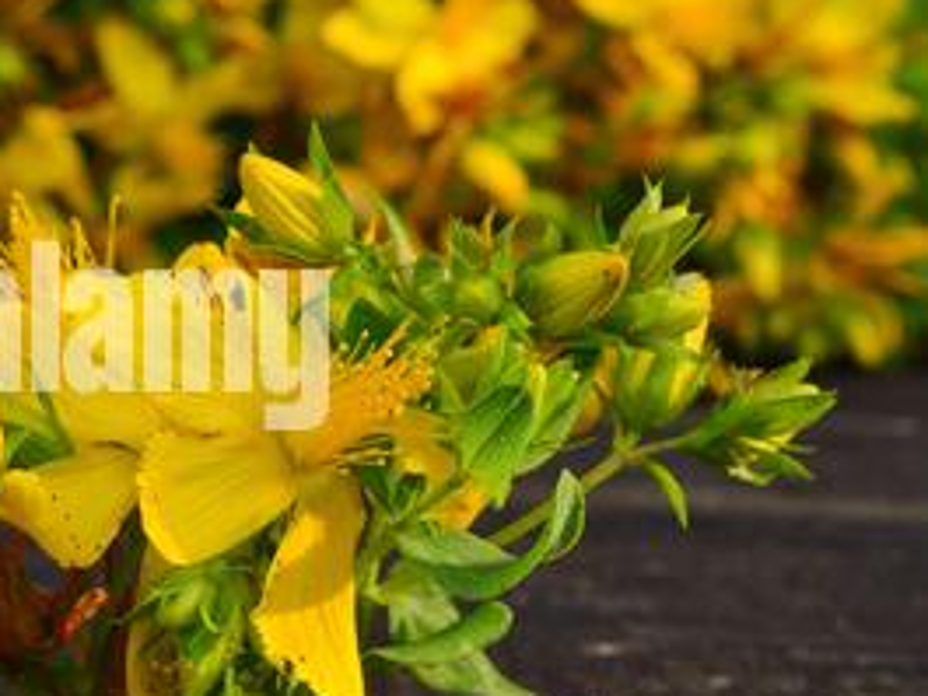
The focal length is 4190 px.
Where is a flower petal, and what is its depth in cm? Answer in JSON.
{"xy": [316, 592], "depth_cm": 22.8}
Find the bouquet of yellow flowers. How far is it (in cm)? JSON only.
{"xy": [159, 505], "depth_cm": 22.6}
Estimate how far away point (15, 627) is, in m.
0.237
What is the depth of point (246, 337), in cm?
23.0
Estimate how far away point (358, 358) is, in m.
0.233
